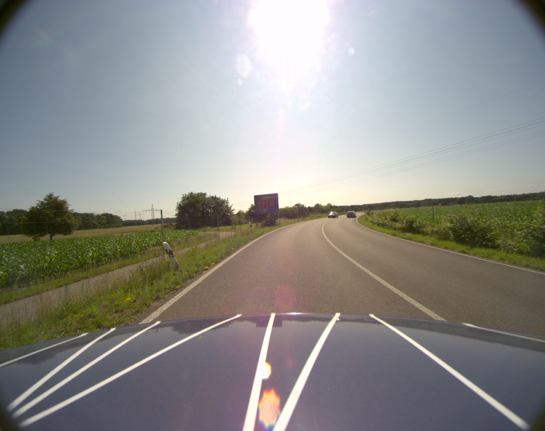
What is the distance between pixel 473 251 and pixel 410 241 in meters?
2.98

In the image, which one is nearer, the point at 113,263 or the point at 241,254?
the point at 241,254

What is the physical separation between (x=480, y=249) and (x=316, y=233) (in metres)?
9.08

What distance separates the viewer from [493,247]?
763cm

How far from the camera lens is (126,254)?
1209 centimetres

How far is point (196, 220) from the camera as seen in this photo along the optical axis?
4446 cm

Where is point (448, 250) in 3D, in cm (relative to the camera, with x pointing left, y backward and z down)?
(-749, -819, 143)

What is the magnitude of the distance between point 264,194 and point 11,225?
2380 centimetres

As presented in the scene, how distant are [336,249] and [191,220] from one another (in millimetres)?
40031

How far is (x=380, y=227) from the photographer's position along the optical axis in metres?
18.3

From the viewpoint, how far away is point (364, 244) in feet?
33.4

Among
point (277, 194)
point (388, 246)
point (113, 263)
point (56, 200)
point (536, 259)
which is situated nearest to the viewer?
point (536, 259)

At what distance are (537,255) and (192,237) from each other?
21.4 m

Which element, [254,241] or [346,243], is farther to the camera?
[254,241]

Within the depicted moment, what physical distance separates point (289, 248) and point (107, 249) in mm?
11476

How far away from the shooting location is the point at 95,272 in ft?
28.7

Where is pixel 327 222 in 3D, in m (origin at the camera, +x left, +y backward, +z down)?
(-8.20, -28.85, 0.72)

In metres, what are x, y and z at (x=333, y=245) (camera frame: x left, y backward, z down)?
(-3.16, -10.14, 1.45)

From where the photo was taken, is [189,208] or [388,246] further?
[189,208]

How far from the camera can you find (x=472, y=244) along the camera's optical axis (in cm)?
822

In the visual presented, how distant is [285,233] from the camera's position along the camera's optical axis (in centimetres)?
1537

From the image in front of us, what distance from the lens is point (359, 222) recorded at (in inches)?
1113

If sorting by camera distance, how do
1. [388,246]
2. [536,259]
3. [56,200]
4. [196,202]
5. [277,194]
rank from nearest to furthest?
[536,259] → [388,246] → [277,194] → [56,200] → [196,202]
